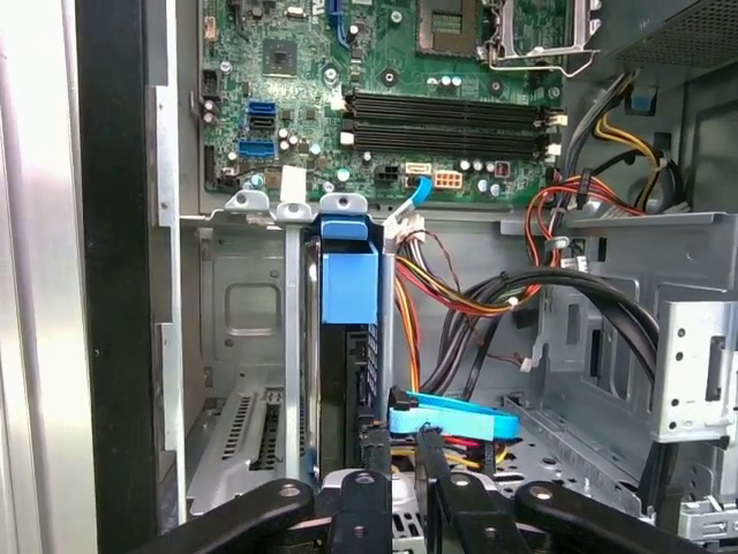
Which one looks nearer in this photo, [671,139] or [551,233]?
[551,233]

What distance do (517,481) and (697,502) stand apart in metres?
0.079

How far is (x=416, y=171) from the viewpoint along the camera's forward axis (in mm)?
311

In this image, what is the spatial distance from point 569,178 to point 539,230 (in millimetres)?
45

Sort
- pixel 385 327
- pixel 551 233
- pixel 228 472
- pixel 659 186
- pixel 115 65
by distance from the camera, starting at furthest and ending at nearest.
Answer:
pixel 659 186 → pixel 551 233 → pixel 228 472 → pixel 385 327 → pixel 115 65

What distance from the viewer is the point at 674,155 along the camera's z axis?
0.356 metres

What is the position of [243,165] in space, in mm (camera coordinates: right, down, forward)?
(-81, -76, 297)

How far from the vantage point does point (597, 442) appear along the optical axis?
0.939ft

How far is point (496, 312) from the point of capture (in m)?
0.287

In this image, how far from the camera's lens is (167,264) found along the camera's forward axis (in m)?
0.154

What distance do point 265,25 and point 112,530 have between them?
0.942ft

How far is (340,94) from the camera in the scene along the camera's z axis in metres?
0.303

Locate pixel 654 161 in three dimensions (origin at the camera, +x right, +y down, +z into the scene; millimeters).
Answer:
(181, -77, 287)

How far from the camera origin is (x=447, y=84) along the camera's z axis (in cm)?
30.9

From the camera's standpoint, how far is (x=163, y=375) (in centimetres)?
15.5

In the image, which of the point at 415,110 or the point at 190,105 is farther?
the point at 415,110

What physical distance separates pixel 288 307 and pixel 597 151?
0.290m

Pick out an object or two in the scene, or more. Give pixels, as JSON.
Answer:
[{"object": "flat blue data cable", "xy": [456, 417]}]
